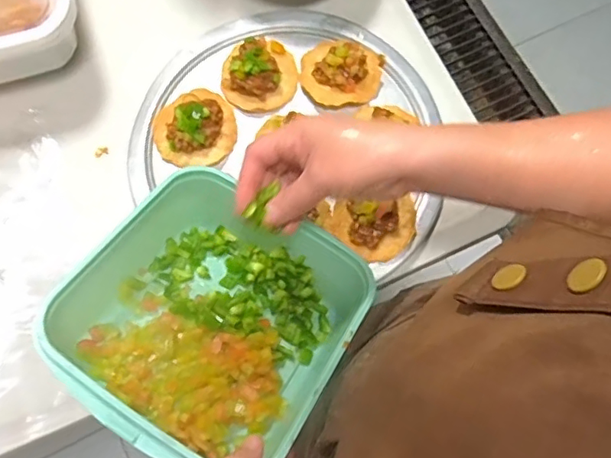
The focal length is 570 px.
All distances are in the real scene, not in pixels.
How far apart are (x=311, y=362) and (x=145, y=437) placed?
15.4 cm

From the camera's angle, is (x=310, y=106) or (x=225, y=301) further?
(x=310, y=106)

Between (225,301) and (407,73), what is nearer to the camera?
(225,301)

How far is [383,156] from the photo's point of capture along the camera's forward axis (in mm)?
370

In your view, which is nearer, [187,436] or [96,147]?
[187,436]

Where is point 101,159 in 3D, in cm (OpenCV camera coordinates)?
(-20.9, -7.1, 58.3)

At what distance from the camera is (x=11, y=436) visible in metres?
0.490

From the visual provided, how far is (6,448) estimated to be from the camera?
1.602ft

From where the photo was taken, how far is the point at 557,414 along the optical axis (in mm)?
192

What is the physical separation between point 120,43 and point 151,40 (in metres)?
0.035

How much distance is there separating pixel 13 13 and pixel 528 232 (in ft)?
1.664

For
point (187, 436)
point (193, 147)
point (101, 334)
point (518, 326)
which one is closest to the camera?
point (518, 326)

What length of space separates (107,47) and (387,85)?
0.311 m

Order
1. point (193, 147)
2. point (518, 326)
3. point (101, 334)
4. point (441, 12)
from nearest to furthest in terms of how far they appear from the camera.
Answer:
1. point (518, 326)
2. point (101, 334)
3. point (193, 147)
4. point (441, 12)

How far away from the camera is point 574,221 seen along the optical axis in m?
0.253

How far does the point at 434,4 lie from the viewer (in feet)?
5.552

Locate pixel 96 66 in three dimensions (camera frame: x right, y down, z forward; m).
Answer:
(-0.228, -0.177, 0.623)

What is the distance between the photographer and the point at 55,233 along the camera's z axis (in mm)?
552

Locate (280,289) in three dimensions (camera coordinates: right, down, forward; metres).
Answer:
(-0.021, 0.051, 0.484)

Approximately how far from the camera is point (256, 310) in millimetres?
472

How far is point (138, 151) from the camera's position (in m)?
0.583

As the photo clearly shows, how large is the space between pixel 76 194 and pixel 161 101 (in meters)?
0.129

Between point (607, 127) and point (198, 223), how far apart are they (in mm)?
332
